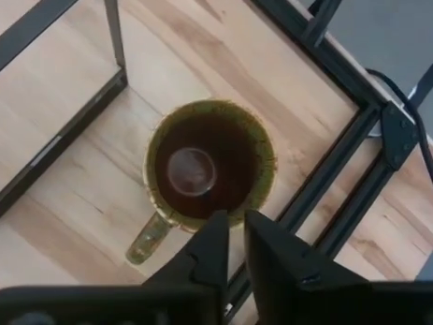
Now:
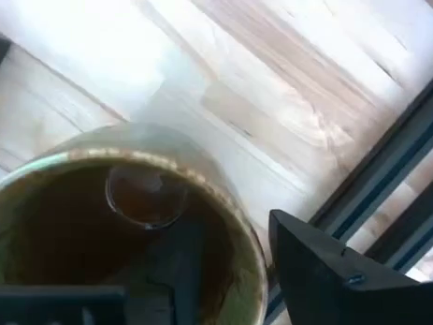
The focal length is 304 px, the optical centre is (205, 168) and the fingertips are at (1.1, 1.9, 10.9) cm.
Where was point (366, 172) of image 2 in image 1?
[314, 176]
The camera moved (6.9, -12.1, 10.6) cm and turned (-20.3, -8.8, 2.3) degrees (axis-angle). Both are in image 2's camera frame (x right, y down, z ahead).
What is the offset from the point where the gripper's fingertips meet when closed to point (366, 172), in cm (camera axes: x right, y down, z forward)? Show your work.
In image 1: (314, 176)
Lens distortion: small
Without the rotation = (314, 176) rotated by (20.3, 8.8, -2.3) degrees = (377, 54)
Disparity in y = 54 - 172 = -118 px
Pixels from centre = 54 - 168 = -114 px
Depth = (focal length · move down - pixels from centre · move ahead) / disparity = (304 · (-12.1) - (-114) · 10.6) / (-118) = (-3678.4 - (-1208.4)) / (-118) = -2470 / (-118) = 20.9 cm
Right of the camera = (x - centre x) · depth / focal length = (366 - 205) · 20.9 / 304 = 11.1 cm
Down from the camera = (y - centre y) · depth / focal length = (172 - 168) · 20.9 / 304 = 0.3 cm
From the fingertips = (right, down, depth) - fingertips = (11.1, 0.3, 20.9) - (1.1, 1.9, 10.9) = (10.0, -1.6, 10.0) cm
Between the fingers? no
